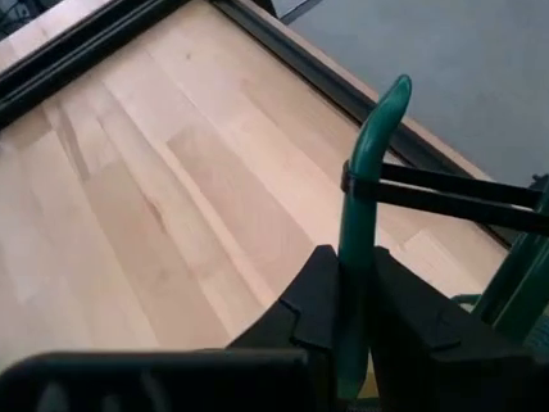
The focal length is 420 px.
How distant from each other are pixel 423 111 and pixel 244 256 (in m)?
1.20

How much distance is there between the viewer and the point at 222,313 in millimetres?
332

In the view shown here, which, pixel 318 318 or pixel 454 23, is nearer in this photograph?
pixel 318 318

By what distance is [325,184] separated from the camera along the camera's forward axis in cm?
35.7

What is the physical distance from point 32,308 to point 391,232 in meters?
0.32

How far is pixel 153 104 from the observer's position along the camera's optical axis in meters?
0.48

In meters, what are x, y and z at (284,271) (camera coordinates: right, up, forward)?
(0.009, -0.052, 0.332)

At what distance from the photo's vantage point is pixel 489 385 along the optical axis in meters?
0.04

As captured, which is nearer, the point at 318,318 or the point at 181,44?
the point at 318,318

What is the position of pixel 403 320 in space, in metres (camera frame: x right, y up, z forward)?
(0.022, -0.019, 0.069)

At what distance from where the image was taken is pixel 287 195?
1.192 ft

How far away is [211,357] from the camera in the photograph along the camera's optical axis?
3.6 centimetres

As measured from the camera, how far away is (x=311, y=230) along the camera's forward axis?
341 millimetres

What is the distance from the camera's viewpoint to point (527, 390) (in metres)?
0.04

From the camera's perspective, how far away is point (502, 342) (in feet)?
0.19

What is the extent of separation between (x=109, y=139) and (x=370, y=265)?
0.43 m

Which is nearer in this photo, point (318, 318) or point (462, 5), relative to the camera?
point (318, 318)

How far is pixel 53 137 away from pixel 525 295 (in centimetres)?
52.2

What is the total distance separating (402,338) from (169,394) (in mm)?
47

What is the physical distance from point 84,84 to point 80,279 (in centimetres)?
26.8

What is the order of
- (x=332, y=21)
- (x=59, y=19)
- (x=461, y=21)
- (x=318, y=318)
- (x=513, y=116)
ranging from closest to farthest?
1. (x=318, y=318)
2. (x=59, y=19)
3. (x=513, y=116)
4. (x=461, y=21)
5. (x=332, y=21)

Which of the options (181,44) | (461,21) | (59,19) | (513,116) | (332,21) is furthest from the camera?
(332,21)

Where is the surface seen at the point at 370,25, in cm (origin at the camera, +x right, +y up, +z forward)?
(39.0, 73.5, 163.9)
